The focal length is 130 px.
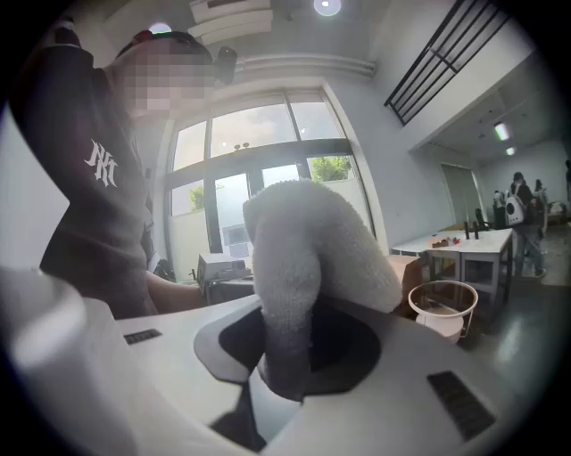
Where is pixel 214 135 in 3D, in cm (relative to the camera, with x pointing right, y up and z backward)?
(-147.5, 187.0, -221.4)

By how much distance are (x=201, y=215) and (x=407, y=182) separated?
374.8 centimetres

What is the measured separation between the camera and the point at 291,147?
2.200m

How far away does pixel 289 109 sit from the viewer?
2.290 meters

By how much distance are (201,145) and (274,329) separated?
3.261 meters

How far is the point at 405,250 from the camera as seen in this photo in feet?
4.889

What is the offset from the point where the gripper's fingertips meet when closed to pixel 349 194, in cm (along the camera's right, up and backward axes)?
(109.4, 65.0, -212.4)

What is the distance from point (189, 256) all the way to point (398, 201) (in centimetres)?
368.9

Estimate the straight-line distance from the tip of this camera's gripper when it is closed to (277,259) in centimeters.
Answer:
4.9

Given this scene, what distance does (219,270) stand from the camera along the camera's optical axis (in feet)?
0.706

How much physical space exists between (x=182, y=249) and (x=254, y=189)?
1.671 metres

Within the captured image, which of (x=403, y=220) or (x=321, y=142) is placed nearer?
(x=403, y=220)

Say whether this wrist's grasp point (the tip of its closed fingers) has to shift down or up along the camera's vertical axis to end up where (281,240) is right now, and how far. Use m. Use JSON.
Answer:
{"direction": "up", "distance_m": 0.046}

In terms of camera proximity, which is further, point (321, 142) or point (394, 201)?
point (321, 142)

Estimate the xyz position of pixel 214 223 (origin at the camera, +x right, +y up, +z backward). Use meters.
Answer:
(-1.206, 0.085, -2.067)

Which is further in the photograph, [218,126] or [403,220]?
[218,126]

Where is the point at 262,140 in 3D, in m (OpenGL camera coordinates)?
(-0.459, 1.622, -2.205)

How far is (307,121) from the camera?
7.526 feet

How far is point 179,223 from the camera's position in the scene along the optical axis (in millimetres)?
2068

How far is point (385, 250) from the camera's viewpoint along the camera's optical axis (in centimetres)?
186.5

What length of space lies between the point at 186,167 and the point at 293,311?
3.093 m

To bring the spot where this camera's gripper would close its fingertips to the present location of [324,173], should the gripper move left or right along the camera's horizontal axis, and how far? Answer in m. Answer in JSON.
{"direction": "right", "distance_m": 0.655}

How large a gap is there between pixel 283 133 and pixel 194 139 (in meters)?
1.908

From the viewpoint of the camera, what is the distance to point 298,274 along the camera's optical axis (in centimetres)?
7.0

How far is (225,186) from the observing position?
2.137 metres
